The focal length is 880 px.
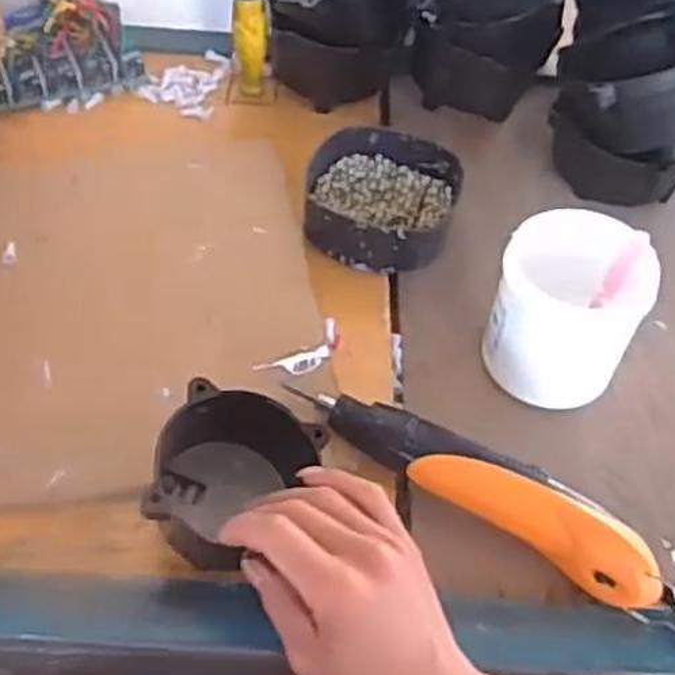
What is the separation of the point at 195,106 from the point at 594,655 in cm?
58.1

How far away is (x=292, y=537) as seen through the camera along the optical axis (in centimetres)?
43.5

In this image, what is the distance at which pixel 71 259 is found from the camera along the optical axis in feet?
2.224

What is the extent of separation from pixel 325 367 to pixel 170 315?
4.83 inches

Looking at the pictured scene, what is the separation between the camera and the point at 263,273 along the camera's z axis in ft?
2.221

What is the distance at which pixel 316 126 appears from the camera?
820mm

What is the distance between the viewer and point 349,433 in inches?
22.65

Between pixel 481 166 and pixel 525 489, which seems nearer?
pixel 525 489

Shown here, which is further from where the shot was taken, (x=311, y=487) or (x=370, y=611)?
(x=311, y=487)

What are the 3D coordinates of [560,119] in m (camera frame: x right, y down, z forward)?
(0.186, -0.181, 0.759)

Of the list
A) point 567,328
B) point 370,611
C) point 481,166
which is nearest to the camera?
point 370,611

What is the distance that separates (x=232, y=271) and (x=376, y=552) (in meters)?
0.304

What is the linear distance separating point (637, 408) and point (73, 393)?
0.400m

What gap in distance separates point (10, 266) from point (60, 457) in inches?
7.10

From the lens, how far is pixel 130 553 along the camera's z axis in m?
0.534

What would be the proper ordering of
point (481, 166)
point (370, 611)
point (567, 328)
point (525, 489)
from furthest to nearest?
point (481, 166)
point (567, 328)
point (525, 489)
point (370, 611)

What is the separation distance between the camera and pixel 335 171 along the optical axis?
2.477 feet

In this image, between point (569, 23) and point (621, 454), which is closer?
point (621, 454)

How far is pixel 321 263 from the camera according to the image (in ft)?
2.289

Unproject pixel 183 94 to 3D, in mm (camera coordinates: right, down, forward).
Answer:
(-146, -231, 840)

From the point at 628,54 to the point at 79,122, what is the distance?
48.7cm

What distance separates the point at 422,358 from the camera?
0.665 metres

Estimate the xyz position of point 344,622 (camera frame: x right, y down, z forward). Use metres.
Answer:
(0.004, 0.140, 0.429)
